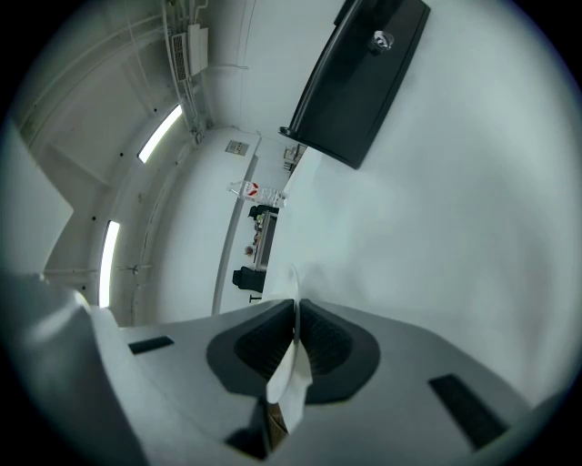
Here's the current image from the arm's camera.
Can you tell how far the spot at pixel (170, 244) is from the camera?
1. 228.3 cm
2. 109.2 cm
1

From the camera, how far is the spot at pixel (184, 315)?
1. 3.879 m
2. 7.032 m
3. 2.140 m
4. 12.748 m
3

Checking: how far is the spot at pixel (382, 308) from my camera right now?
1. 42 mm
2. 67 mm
2

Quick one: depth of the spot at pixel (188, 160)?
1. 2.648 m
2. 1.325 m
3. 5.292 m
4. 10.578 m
1

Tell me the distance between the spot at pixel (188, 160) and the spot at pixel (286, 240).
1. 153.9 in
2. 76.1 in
1

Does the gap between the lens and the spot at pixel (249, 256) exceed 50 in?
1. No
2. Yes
2

